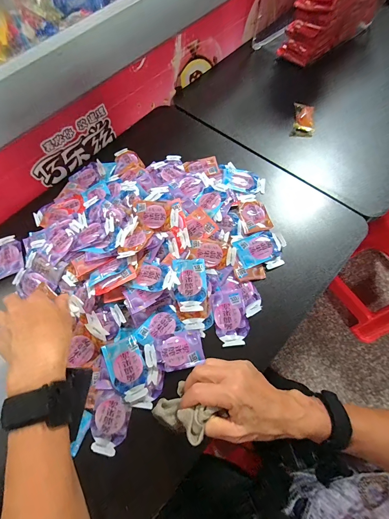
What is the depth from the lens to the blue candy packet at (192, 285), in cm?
37.1
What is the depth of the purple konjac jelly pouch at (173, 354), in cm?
34.4
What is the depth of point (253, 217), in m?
0.42
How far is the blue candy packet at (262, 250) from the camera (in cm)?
39.9
